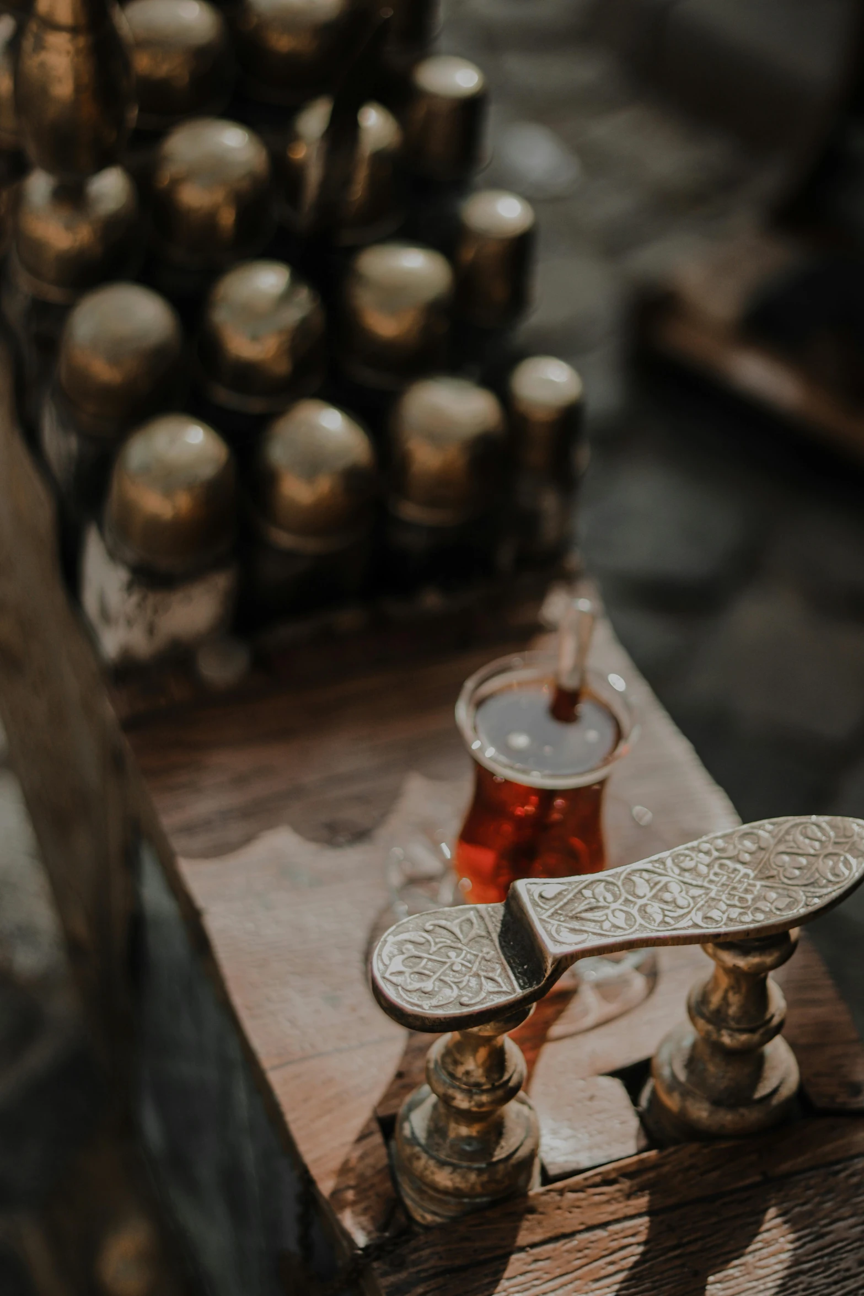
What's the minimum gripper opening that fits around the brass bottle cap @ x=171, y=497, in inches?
1.8 in

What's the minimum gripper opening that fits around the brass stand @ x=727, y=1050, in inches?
1.7 in

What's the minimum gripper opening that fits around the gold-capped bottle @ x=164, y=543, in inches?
2.2 in

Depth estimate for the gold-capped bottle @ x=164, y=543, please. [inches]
30.1 in

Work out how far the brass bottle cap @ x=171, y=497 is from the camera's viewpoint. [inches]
29.8 in

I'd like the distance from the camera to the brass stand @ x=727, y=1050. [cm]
66.2 cm

